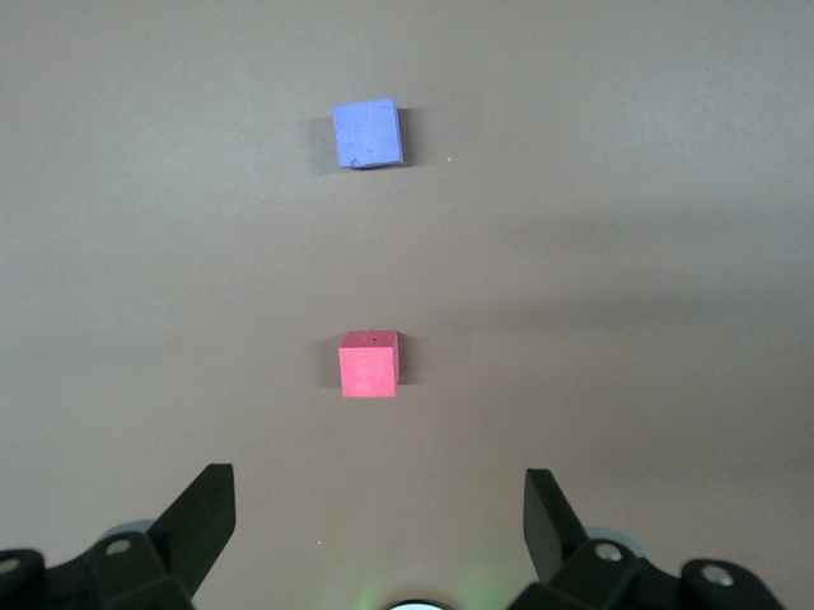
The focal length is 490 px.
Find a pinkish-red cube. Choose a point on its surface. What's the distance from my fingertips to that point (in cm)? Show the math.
Where the fingertips would meet: pixel (380, 496), depth ≈ 16.4 cm
Pinkish-red cube: pixel (368, 365), depth ≈ 54.6 cm
Forward = object depth - fingertip depth = 54.6 - 16.4 = 38.2 cm
Right of the fingertips ≈ -3.7 cm
Down from the fingertips ≈ -0.2 cm
Distance = √(forward² + right² + down²) = √(38.2² + (-3.7)² + (-0.2)²) = 38.4 cm
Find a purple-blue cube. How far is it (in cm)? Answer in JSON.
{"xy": [368, 135], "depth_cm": 48.1}
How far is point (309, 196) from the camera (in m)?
0.558
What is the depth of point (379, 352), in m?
0.541
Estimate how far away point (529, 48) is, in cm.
50.9
